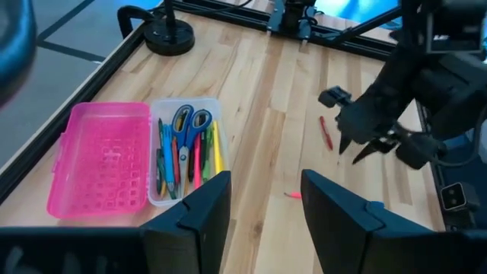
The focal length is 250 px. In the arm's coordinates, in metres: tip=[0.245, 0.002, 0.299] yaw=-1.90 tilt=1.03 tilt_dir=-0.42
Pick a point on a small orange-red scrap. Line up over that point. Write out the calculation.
Small orange-red scrap: at (293, 195)
Where the gripper would land: below the picture
Error right in the picture ~ 0.120 m
Error up in the picture ~ 0.144 m
Picture right, in the arm's axes = (cos(yaw), sin(yaw)) = (cos(-1.90), sin(-1.90)) = (-0.323, -0.946)
Picture up, in the arm's axes = (-sin(yaw), cos(yaw)) = (0.946, -0.323)
Move = error right * picture right + error up * picture up = 0.120 * (-0.323, -0.946) + 0.144 * (0.946, -0.323) = (0.097, -0.160) m
Goal = tip + move = (0.245, 0.002) + (0.097, -0.160) = (0.342, -0.158) m
Length of the move = sqrt(0.097**2 + (-0.160)**2) = 0.187 m
Already lined up (within 0.02 m)? 0.187 >= 0.02, so no
